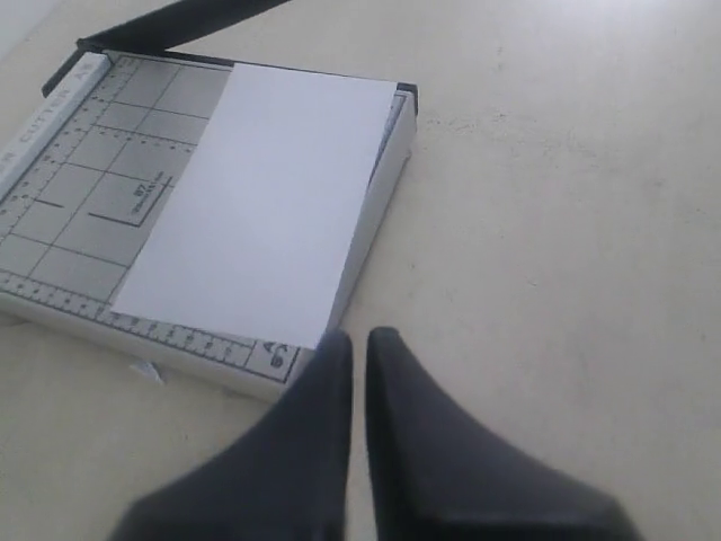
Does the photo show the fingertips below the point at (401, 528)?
No.
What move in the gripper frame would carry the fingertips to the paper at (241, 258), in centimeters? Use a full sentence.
Move the gripper 5.8 cm left, 2.9 cm down and 15.0 cm forward.
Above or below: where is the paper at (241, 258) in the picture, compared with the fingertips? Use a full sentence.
The paper at (241, 258) appears above the fingertips in the picture.
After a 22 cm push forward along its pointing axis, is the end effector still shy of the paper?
no
